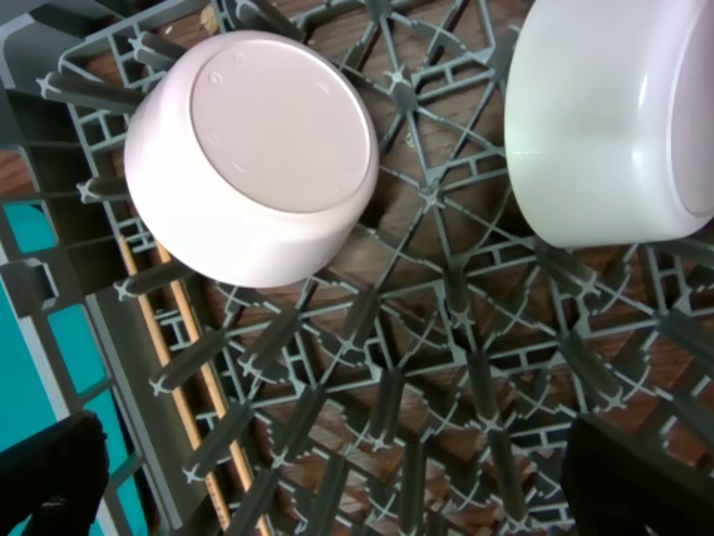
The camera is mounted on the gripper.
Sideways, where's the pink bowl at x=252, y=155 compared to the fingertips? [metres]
0.03 m to the left, approximately.
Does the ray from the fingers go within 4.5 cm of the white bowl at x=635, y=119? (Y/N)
N
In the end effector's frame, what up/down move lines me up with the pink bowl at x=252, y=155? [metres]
The up/down move of the end effector in its own frame that lines it up with the pink bowl at x=252, y=155 is 0.03 m up.
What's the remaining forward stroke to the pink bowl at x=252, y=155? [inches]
Roughly 5 in ahead of the tips.
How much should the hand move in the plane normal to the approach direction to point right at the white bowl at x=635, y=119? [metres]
You'd move 0.10 m to the right and 0.05 m up.
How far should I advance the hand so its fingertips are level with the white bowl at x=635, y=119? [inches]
Around 4 in to go.
